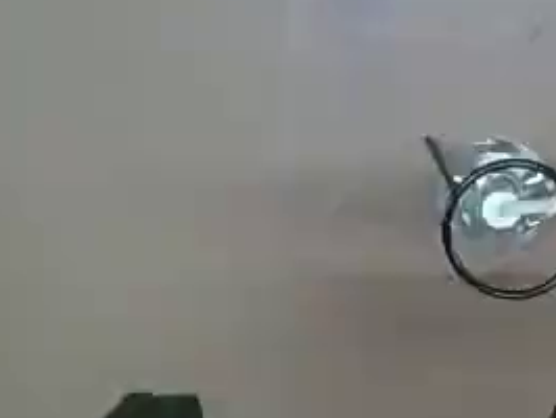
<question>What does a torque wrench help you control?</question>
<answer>how tightly a bolt is turned</answer>
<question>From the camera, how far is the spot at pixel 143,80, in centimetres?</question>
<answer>Its depth is about 60.2 cm.</answer>
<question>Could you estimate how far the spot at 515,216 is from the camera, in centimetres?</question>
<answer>The spot at 515,216 sits about 46.2 cm away.</answer>
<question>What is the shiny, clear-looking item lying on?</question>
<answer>a plain, flat surface</answer>
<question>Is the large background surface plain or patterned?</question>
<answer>plain</answer>
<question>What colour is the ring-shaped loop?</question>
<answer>black</answer>
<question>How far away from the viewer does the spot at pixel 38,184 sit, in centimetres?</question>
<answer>Its depth is about 63.3 cm.</answer>
